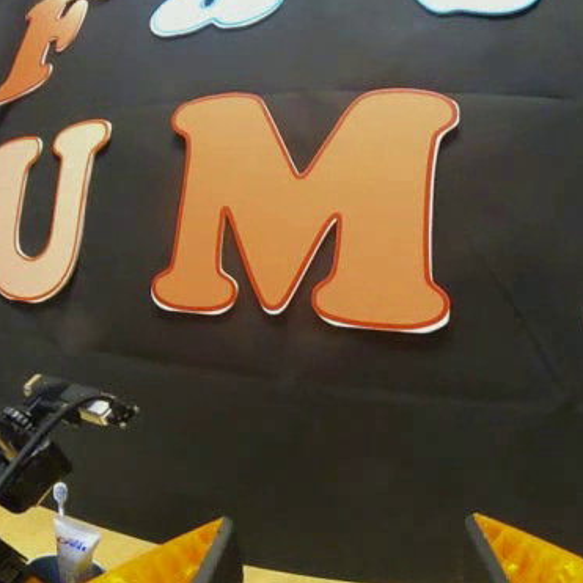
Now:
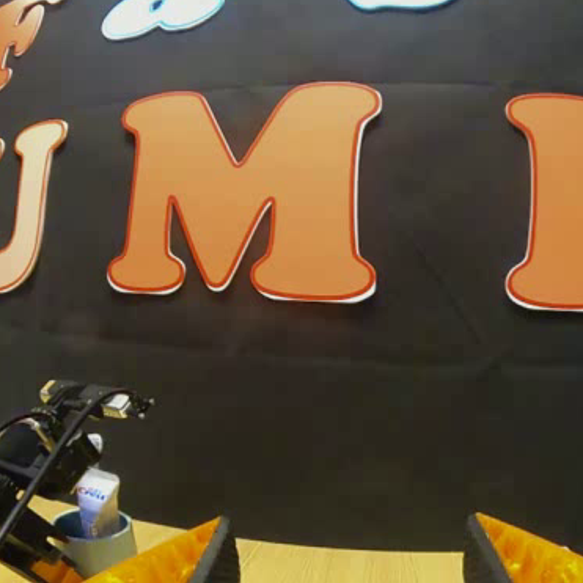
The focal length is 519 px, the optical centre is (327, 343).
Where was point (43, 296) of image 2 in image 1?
[80, 309]
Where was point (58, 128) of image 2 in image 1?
[102, 128]
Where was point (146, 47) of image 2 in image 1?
[198, 45]
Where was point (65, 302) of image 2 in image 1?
[104, 317]
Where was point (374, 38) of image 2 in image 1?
[447, 44]
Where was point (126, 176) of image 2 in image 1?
[175, 183]
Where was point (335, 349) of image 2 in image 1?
[401, 381]
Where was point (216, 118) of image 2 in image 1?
[275, 124]
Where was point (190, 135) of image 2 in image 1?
[247, 142]
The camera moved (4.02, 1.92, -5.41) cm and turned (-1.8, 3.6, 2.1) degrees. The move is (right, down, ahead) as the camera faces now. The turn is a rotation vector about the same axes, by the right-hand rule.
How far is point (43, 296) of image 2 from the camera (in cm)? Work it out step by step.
Same point in image 1: (80, 309)
Lens distortion: too large to triangulate
Depth by eye ≈ 74.6 cm
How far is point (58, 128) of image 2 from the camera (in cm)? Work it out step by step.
Same point in image 1: (102, 128)
Lens distortion: too large to triangulate
Depth by eye ≈ 72.1 cm
